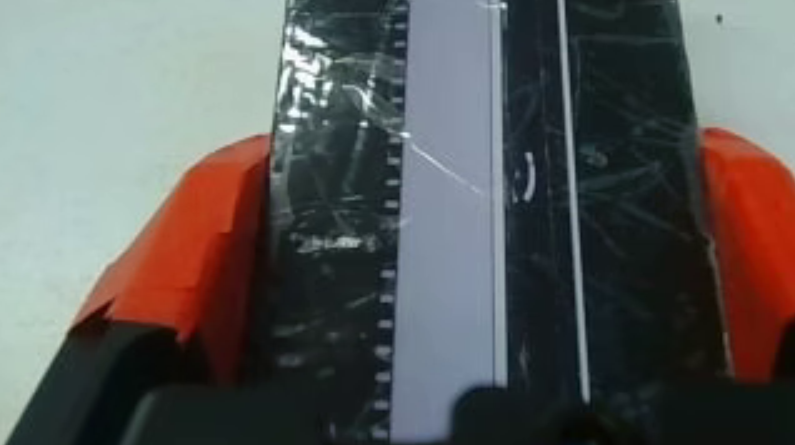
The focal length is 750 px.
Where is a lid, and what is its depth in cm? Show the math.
Location: (483, 68)
Edges: (277, 137), (697, 154)
Size in pixels = sqrt((697 - 277)^2 + (154 - 137)^2) = 420 px
Physical size: about 6.1 cm
Distance = focal length * physical size / size in pixels = 750 * 6.1 / 420 = 10.9 cm
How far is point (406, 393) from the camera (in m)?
0.092
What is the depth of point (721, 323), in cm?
9.7
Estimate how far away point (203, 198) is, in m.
0.098
